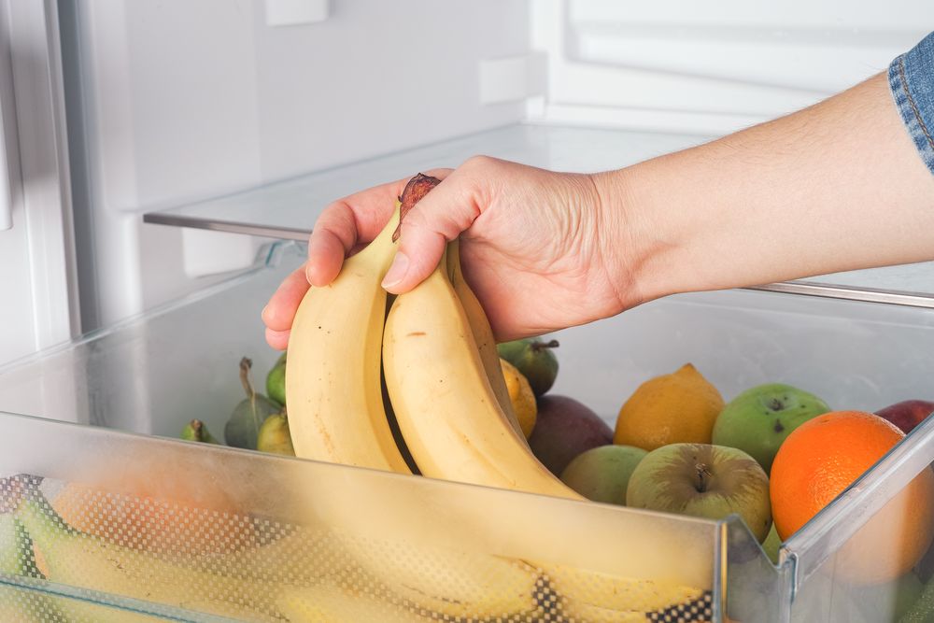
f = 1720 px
In the real world, how wide is the banana near (344,365), in millimeters? Reply in plain English.
My estimate is 41 millimetres.
Need to know how long the apple near (702,485) is before moving on. Report lengths in millimeters. Reply in plain English.
It's about 65 millimetres long.
camera to the yellow lemon near (670,411) distance pls
Report lengths in millimeters. Reply in plain English.
Its depth is about 941 millimetres.
Based on this photo, what's the distance between the apple near (702,485) and the banana near (344,365), in millimeters? Reply in plain English.
About 180 millimetres, straight-line.
